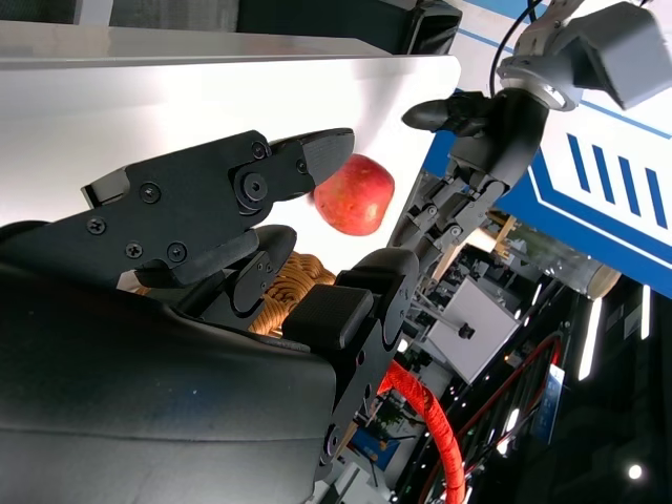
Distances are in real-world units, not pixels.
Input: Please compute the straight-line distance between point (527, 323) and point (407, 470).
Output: 248.0 cm.
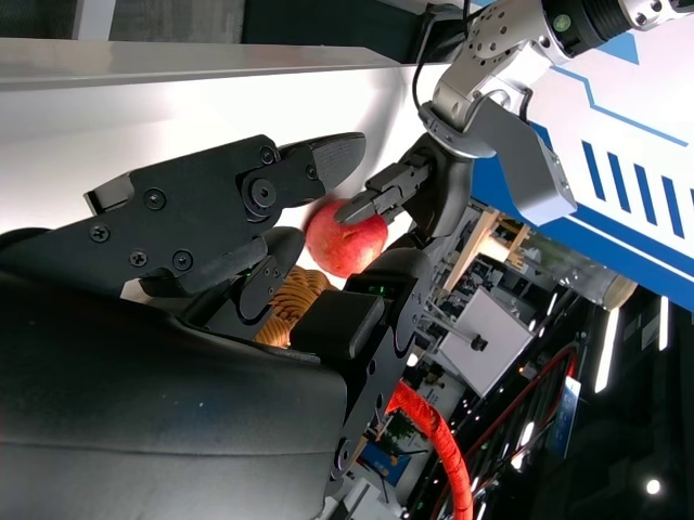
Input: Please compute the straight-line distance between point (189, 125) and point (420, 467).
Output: 561.5 cm.
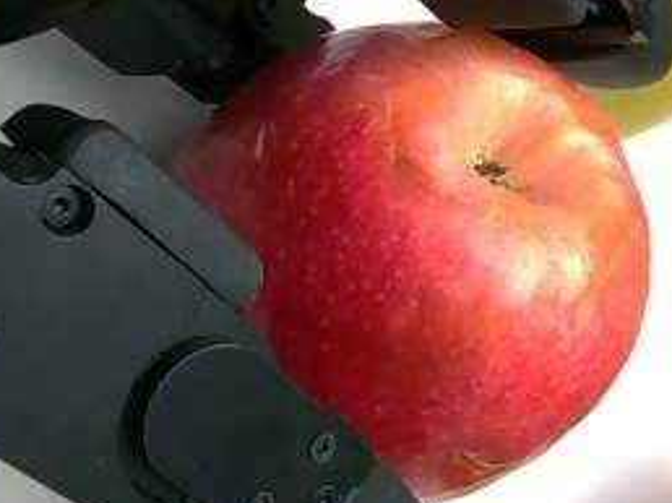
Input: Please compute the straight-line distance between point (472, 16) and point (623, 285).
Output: 4.4 cm.
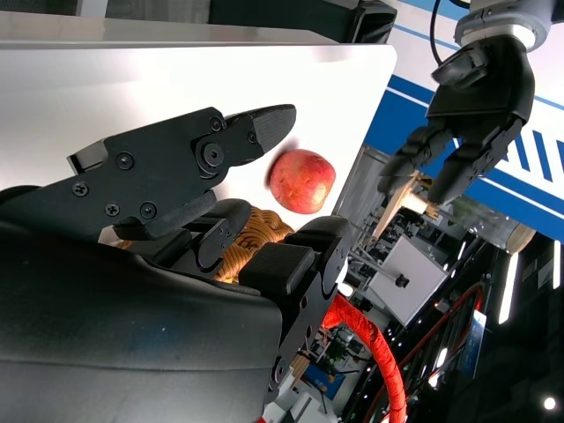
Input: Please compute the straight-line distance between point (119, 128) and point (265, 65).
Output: 13.5 cm.
